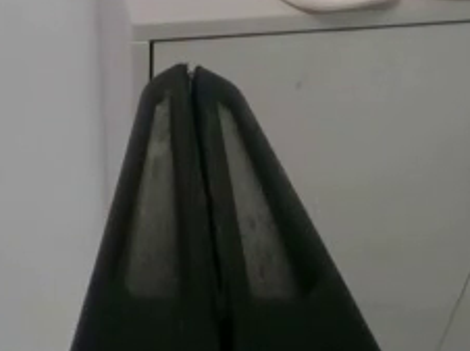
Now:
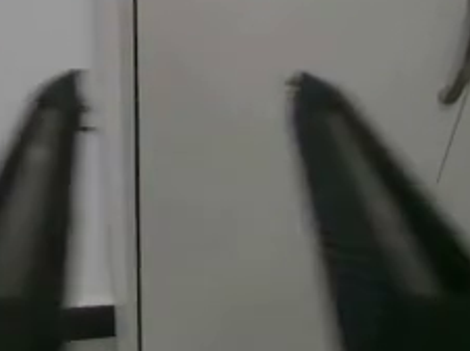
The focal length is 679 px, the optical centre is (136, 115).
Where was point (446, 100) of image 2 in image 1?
out of view
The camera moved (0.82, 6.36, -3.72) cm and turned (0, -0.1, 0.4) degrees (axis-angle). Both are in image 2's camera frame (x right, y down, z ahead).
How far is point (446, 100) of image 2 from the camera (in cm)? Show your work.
Same point in image 1: out of view, so can't triangulate
Depth by eye ≈ 46.4 cm
